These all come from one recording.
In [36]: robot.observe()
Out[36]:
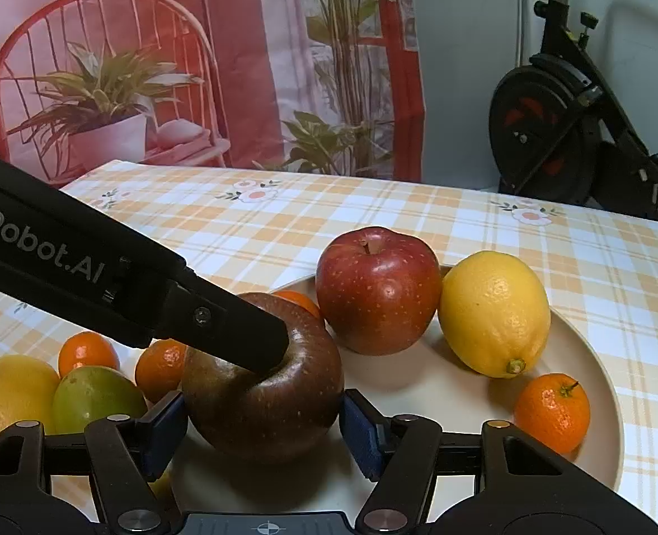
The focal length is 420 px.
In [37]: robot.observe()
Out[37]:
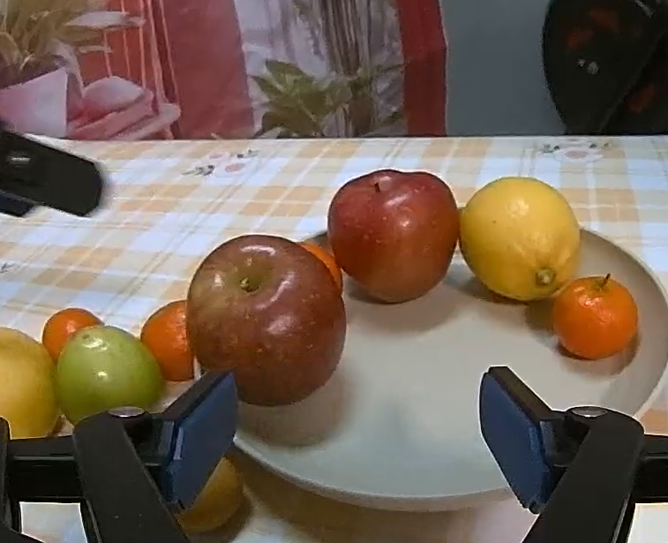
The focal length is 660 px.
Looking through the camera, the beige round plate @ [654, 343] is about 9 inches away.
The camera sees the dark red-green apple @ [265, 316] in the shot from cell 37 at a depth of 9 inches.
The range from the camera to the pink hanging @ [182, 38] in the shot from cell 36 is 24 inches.
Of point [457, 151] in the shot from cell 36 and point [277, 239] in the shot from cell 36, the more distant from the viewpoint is point [457, 151] in the shot from cell 36.
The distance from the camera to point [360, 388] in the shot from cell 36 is 8 inches.
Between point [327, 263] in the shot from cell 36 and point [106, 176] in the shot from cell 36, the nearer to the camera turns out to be point [327, 263] in the shot from cell 36.
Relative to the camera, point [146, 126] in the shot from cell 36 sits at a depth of 26 inches.
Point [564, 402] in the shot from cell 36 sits 6 inches from the camera.
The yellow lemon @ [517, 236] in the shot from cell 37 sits 11 inches from the camera.
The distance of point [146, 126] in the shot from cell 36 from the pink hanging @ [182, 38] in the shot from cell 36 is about 7 inches.
